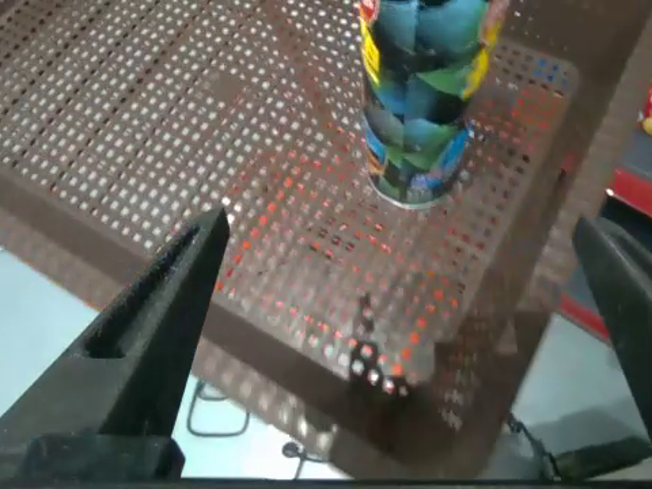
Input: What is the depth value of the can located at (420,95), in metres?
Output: Roughly 0.194 m.
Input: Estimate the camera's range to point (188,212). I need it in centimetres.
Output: Maybe 33.8 cm.
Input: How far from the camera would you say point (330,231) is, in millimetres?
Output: Around 311 mm.
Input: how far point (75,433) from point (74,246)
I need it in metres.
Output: I'd say 0.250 m.
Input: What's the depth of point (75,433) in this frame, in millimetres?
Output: Maybe 69 mm.
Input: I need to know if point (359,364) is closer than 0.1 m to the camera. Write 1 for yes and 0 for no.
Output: 0
